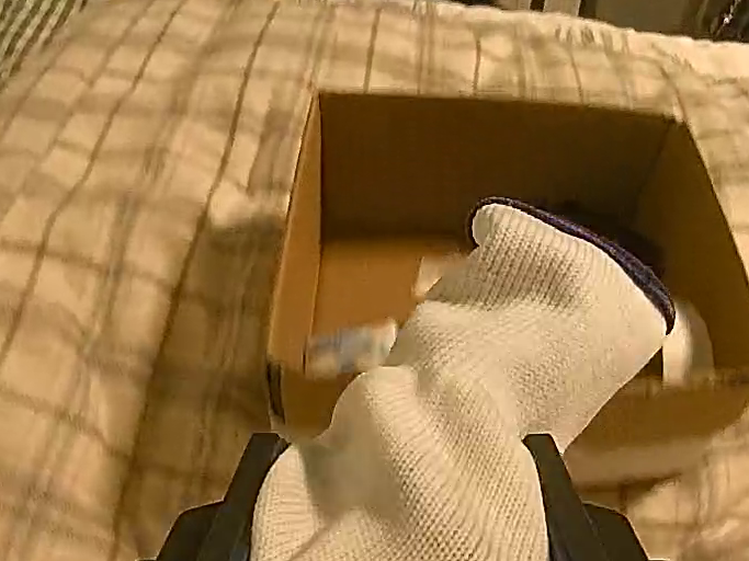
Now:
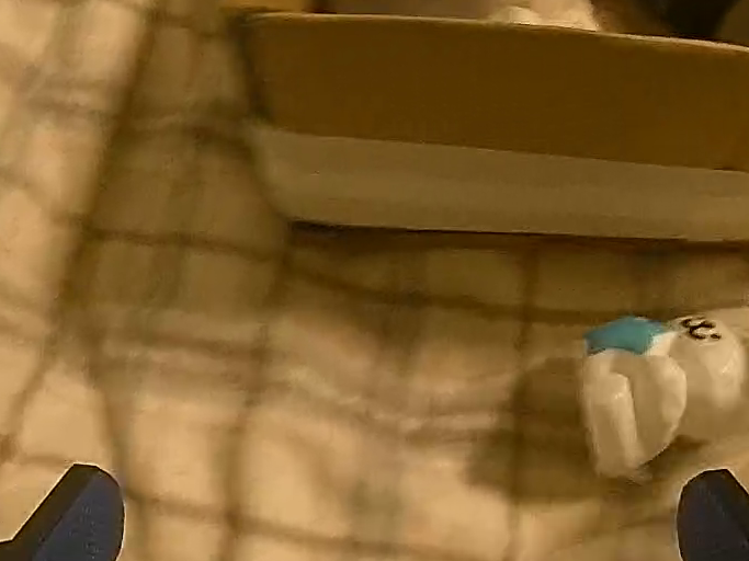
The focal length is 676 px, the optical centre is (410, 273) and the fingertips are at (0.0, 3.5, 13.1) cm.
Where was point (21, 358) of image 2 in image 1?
[93, 559]
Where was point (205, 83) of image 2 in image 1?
[219, 355]
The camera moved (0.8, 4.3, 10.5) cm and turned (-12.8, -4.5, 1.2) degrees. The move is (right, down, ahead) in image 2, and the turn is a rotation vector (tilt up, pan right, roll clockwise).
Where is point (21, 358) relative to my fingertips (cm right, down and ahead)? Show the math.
Same point in image 1: (93, 559)
Lens distortion: noticeable, but triangulation still works here
Without the rotation = (93, 559) rotated by (12.8, 4.5, -1.2) degrees = (177, 393)
Disparity in x = 177 - 21 = 156 px
Pixels from centre = 177 - 410 = -233 px
Depth = (focal length * move right - pixels from centre * move ahead) / disparity = (676 * 0.8 - (-233) * 10.5) / 156 = (540.8 - (-2446.5)) / 156 = 2987.3 / 156 = 19.1 cm
Right of the camera ~ -12.6 cm
Down from the camera ~ 2.8 cm
Offset = (right, down, depth) - fingertips = (-12.6, 2.8, 19.1) - (0.0, 3.5, 13.1) = (-12.6, -0.7, 6.0) cm
Would the fingertips close on that exact spot? no
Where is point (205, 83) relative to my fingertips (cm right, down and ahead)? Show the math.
Same point in image 1: (219, 355)
Lens distortion: too large to triangulate
Depth ~ 25.5 cm
Right of the camera ~ -8.2 cm
Down from the camera ~ -7.6 cm
Offset = (right, down, depth) - fingertips = (-8.2, -7.6, 25.5) - (0.0, 3.5, 13.1) = (-8.2, -11.1, 12.4) cm
Would the fingertips close on that exact spot? no
